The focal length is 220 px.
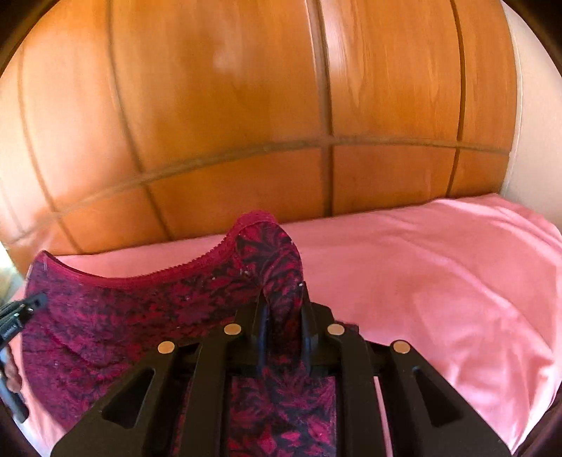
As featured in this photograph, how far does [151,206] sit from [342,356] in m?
0.469

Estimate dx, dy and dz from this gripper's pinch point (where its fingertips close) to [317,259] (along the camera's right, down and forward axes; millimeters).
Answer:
(63, 5, 224)

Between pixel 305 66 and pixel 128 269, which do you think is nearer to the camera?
pixel 305 66

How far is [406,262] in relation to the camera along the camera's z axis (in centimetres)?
31.2

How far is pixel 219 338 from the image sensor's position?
0.072m

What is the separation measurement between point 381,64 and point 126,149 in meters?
0.502

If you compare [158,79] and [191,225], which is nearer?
[158,79]

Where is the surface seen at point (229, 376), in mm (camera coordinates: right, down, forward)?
(-17, 48, 61)

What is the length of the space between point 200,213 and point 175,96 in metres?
0.241

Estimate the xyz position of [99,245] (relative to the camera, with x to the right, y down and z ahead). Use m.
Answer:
(-0.523, 0.033, 0.474)

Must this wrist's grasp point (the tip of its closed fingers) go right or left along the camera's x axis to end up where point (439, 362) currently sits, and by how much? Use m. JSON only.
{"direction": "right", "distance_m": 0.188}

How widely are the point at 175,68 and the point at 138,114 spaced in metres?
0.110

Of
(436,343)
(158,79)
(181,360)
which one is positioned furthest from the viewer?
(158,79)

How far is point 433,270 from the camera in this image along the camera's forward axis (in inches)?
11.11

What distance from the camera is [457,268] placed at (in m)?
0.271

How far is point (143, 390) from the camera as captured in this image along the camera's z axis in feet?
0.160

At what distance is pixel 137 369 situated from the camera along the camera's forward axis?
53 millimetres

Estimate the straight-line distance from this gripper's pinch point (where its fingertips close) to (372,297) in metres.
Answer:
0.199

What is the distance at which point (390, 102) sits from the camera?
0.988 ft

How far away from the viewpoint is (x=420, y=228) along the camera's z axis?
372 mm

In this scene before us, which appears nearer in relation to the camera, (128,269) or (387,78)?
(387,78)

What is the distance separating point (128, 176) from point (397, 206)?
0.603 meters

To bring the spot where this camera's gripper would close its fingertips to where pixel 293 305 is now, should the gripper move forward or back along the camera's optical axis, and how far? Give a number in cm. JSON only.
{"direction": "back", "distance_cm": 3.2}

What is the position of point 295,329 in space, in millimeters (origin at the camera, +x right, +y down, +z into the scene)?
(8, 46, 98)

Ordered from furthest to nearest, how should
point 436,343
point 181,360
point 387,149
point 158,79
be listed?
1. point 387,149
2. point 158,79
3. point 436,343
4. point 181,360

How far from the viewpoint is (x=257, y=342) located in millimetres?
75

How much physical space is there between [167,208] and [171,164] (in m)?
0.103
